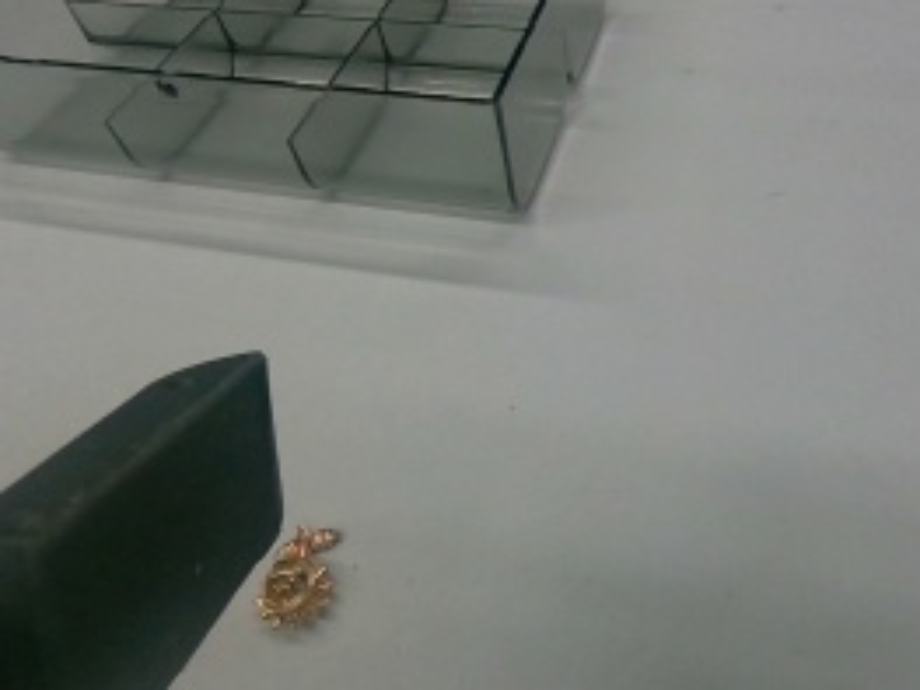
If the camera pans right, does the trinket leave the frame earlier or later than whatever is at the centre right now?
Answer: earlier
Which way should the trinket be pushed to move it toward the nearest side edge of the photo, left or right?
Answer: left
